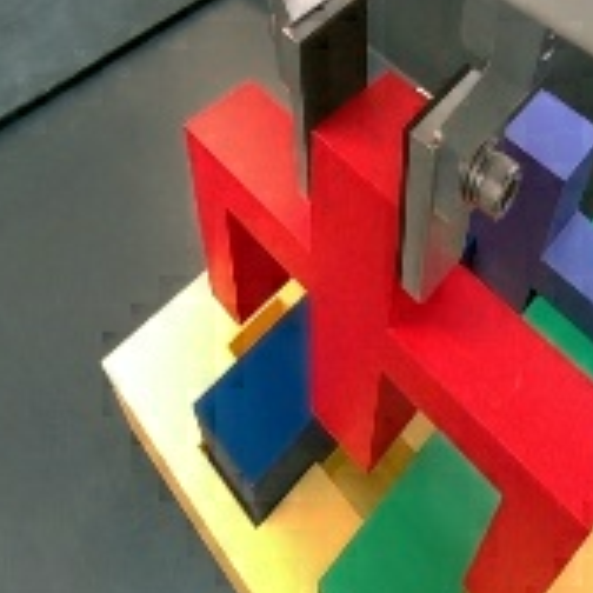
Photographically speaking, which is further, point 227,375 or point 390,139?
point 227,375

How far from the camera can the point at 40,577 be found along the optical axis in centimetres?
27.3

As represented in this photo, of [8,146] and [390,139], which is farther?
[8,146]

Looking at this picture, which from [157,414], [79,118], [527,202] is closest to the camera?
[527,202]

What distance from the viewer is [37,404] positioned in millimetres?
319

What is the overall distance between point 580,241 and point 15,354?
12.19 inches

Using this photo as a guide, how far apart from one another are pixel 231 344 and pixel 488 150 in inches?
7.03

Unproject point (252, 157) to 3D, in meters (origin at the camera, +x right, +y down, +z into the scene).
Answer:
(-0.014, -0.034, 0.182)

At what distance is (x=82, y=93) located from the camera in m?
0.450

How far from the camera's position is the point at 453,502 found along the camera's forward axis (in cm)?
19.4

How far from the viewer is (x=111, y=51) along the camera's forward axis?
1.527 ft

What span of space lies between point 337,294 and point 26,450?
0.224 m

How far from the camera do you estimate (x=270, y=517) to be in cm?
22.4

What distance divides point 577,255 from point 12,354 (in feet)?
1.014

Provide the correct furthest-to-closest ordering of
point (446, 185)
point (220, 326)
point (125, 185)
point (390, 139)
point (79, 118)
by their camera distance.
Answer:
1. point (79, 118)
2. point (125, 185)
3. point (220, 326)
4. point (390, 139)
5. point (446, 185)

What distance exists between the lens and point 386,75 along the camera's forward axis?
0.482 ft

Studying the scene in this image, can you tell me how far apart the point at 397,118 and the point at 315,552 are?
0.446 ft

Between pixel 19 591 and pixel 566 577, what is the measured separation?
25.0cm

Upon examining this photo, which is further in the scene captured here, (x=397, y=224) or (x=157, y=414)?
(x=157, y=414)

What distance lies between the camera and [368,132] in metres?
0.136

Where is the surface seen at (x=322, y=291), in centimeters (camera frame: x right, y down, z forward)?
(0.8, -0.1, 16.4)

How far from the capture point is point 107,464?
300 millimetres

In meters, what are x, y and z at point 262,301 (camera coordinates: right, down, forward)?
(-0.014, 0.002, 0.241)
